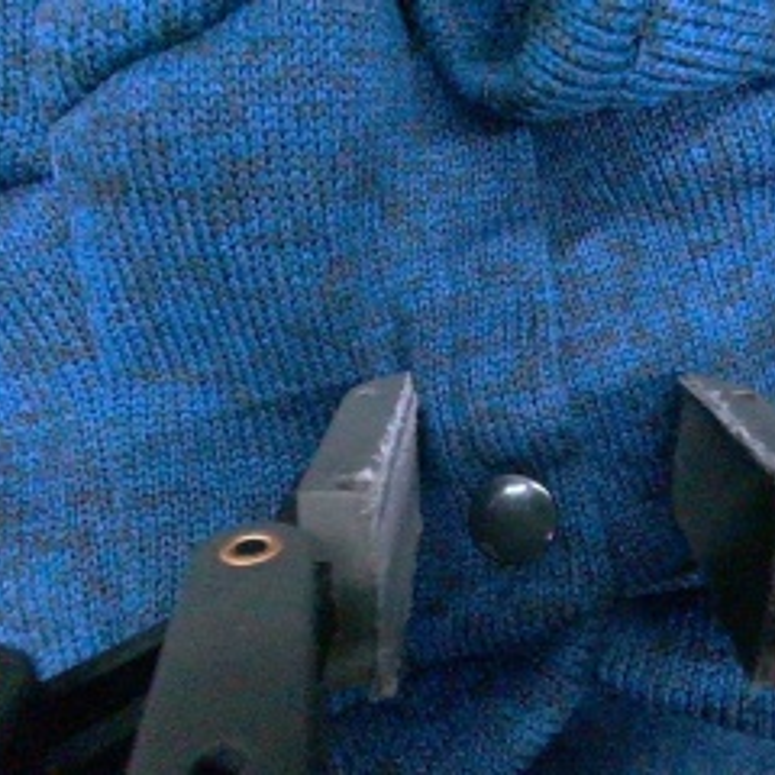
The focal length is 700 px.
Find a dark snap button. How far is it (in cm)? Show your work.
Position in the image: (515, 521)
Opposite edges: (511, 476), (511, 563)
Apparent span = 563 − 476 = 87 px
Actual span ≈ 1.1 cm
Distance = focal length × actual span / apparent span = 700 × 1.1 / 87 = 8.9 cm
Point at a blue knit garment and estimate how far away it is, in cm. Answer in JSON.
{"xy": [292, 243], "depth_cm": 9.8}
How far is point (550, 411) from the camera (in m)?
0.104
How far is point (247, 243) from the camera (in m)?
0.096
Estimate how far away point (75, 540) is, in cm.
9.3
